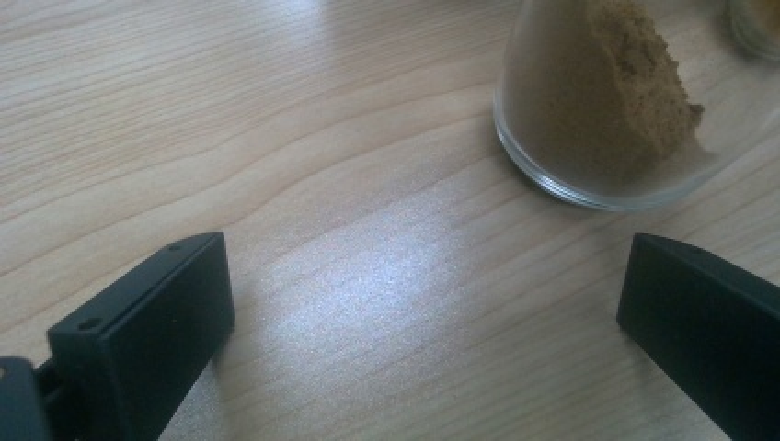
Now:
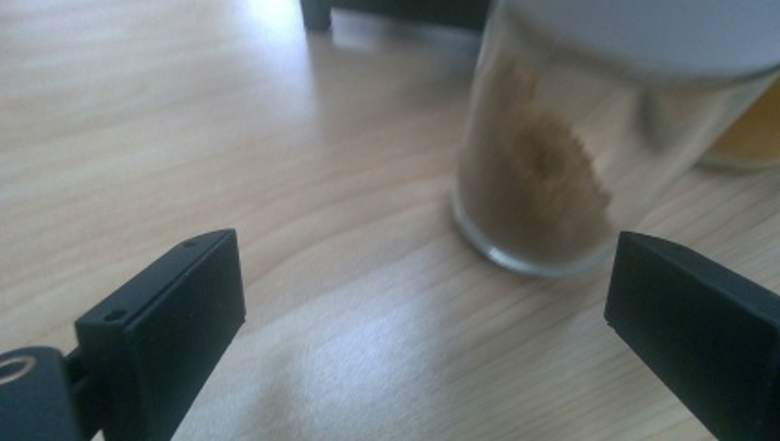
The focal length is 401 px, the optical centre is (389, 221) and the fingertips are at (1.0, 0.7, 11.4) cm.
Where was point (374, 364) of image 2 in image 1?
[396, 314]
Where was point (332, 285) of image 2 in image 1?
[344, 219]
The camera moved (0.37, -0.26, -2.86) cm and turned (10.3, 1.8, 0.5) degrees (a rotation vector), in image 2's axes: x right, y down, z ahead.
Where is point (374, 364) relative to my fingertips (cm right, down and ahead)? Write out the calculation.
Same point in image 1: (396, 314)
Lens distortion: small
With the camera's turn undone = (396, 314) rotated by (-10.3, -1.8, -0.5) degrees = (385, 394)
Parallax in y = 394 − 364 = 30 px
Pixels from centre = 394 − 221 = 173 px
Depth = (focal length × move down − pixels from centre × move ahead) / parallax = (401 × (-0.26) − 173 × (-2.86)) / 30 = (-104.26 − (-494.78)) / 30 = 390.52 / 30 = 13.0 cm
Right of the camera = (x − centre x) × depth / focal length = (374 − 389) × 13.0 / 401 = -0.5 cm
Down from the camera = (y − centre y) × depth / focal length = (364 − 221) × 13.0 / 401 = 4.6 cm
Offset = (right, down, depth) − fingertips = (-0.5, 4.6, 13.0) − (1.0, 0.7, 11.4) = (-1.5, 3.9, 1.6) cm
If I closed now, would that point be between the fingertips? no
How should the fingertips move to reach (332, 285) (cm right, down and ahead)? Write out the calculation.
Same point in image 1: (344, 219)
Lens distortion: small
With the camera's turn undone = (344, 219) rotated by (-10.3, -1.8, -0.5) degrees = (331, 292)
Parallax in y = 292 − 285 = 7 px, too small to triangulate
Estimated depth ≈ 14.7 cm
Right of the camera = (x − centre x) × depth / focal length = (332 − 389) × 14.7 / 401 = -2.1 cm
Down from the camera = (y − centre y) × depth / focal length = (285 − 221) × 14.7 / 401 = 2.3 cm
Offset = (right, down, depth) − fingertips = (-2.1, 2.3, 14.7) − (1.0, 0.7, 11.4) = (-3.1, 1.6, 3.3) cm
If I closed now, would that point be between the fingertips? no
